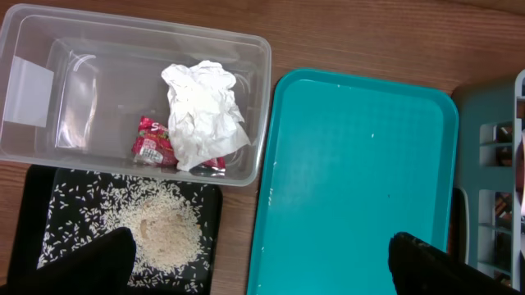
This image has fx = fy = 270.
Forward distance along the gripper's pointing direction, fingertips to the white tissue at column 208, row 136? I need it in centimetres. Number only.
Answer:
27.5
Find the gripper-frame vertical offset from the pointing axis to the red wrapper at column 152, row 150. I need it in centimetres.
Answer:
down: 9.6
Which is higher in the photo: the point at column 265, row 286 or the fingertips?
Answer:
the fingertips
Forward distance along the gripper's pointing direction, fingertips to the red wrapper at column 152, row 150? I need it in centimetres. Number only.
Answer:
26.7
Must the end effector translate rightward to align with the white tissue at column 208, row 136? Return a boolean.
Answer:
false
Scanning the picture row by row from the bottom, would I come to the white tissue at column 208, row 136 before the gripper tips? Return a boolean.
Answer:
false
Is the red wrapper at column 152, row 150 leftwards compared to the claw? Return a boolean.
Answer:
true
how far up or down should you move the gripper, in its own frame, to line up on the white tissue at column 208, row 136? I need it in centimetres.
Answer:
down: 7.9
